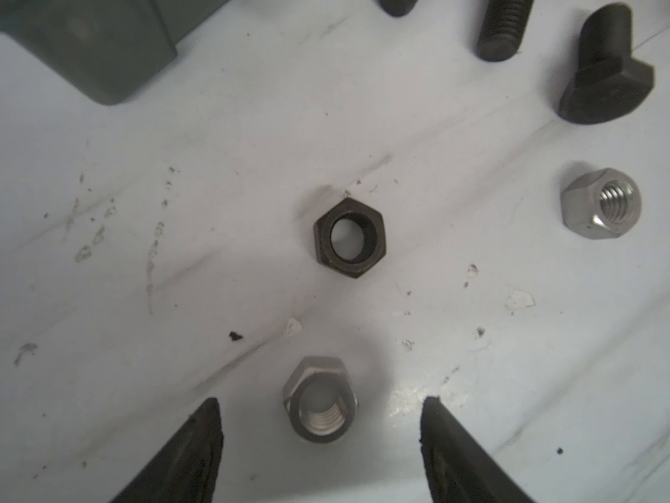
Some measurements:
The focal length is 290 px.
If you cropped inward from the right edge of this photo, which would be cut off first, the silver nut @ [602, 197] or the black hex nut @ [353, 210]?
Answer: the silver nut
Suppose something hits the black hex nut @ [353, 210] on the side next to the silver nut @ [602, 197]. Does the black hex nut @ [353, 210] move left or right in the image?
Answer: left
